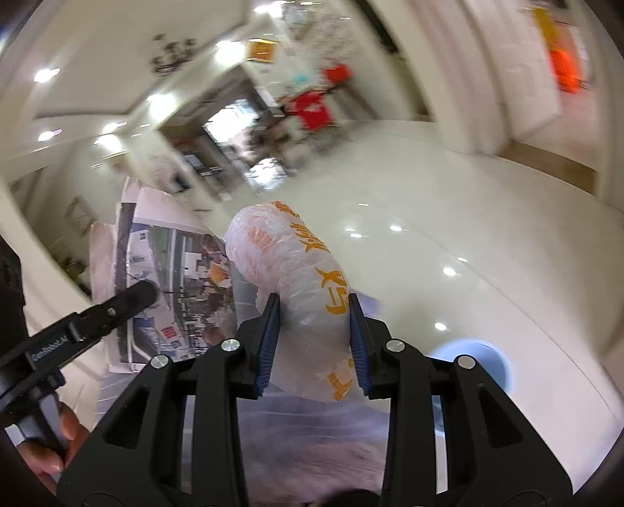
**Question:** camera to the spot at pixel <145, 156> distance pls
Answer in a sentence.
**Answer:** It's roughly 350 cm from the lens.

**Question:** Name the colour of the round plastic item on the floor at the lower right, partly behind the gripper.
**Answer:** It is light blue.

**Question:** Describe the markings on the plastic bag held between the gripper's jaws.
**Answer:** Orange printed characters

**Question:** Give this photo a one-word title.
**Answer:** Gripping

**Question:** Please report the distance between the lens and the glossy white floor located at <467, 218>. Tell me briefly.
**Answer:** Estimated at 100 cm.

**Question:** I'd like to know which is nearer the camera: the spot at pixel <353, 100> or the spot at pixel <513, 299>. Answer in a sentence.
**Answer:** The spot at pixel <513, 299> is in front.

**Question:** Measure how far the glossy white floor located at <467, 218> and the spot at pixel <145, 156> are from each other. Tell me briefly.
**Answer:** Around 487 cm.

